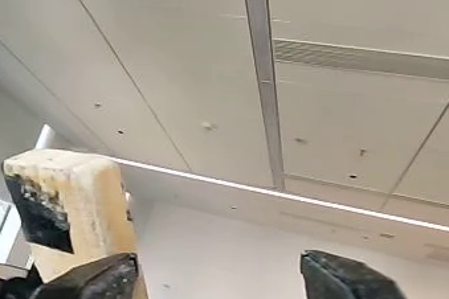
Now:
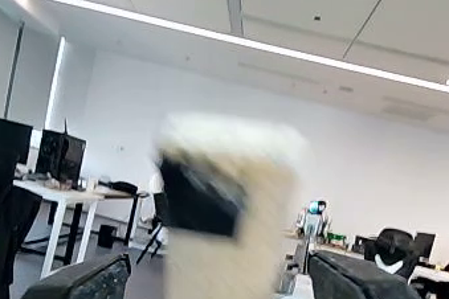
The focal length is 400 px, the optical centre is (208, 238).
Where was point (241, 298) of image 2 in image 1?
moved
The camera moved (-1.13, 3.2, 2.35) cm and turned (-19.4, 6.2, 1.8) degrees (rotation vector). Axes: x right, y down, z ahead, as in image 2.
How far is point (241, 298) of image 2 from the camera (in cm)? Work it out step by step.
Same point in image 1: it moved, so can't triangulate
Depth ≈ 10.5 cm
